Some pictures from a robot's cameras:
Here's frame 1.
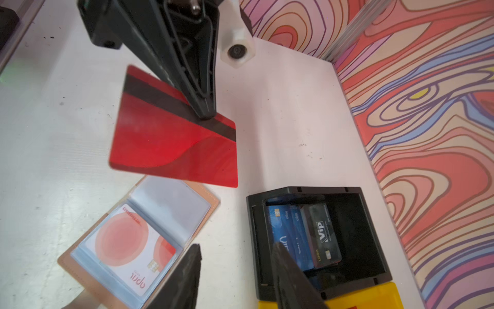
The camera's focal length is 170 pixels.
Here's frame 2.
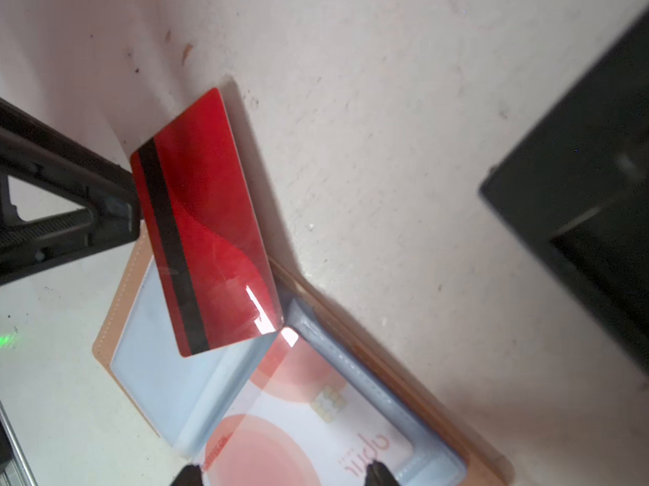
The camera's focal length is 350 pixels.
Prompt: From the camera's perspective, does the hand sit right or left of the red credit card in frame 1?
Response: right

